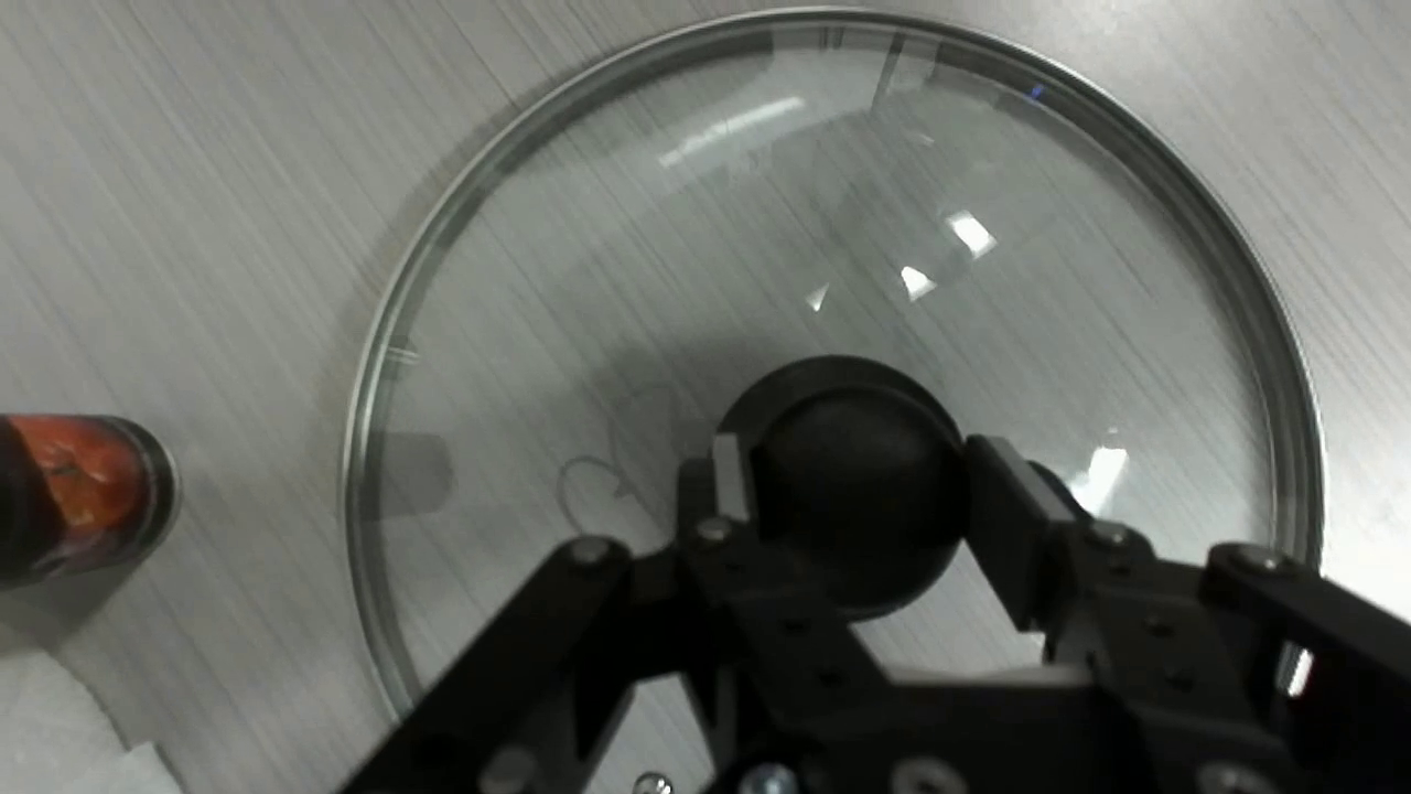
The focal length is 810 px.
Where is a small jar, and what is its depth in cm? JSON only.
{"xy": [84, 496], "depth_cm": 18.6}
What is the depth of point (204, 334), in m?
0.222
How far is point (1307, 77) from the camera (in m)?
0.220
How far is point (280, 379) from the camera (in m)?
0.220
